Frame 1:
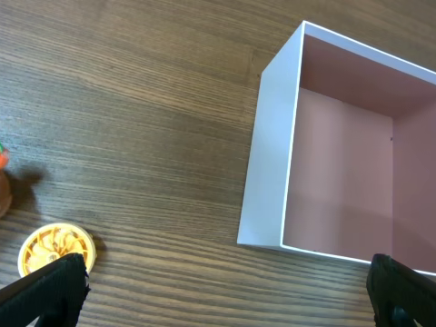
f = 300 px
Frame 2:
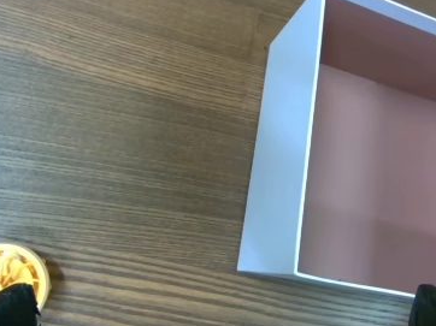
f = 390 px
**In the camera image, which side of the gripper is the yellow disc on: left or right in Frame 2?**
left

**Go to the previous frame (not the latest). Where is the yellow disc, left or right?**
left

